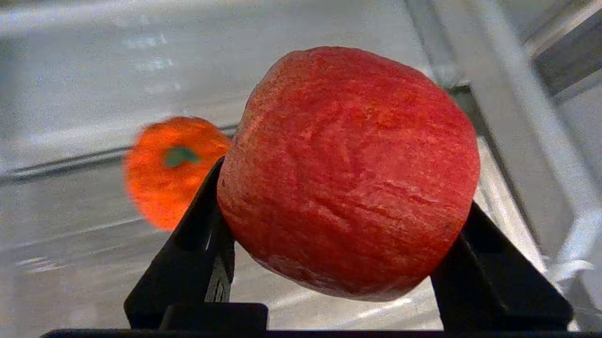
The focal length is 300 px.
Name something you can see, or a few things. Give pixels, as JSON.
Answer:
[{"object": "red apple", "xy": [350, 172]}]

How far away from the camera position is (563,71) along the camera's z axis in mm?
277

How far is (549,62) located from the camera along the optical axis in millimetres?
277
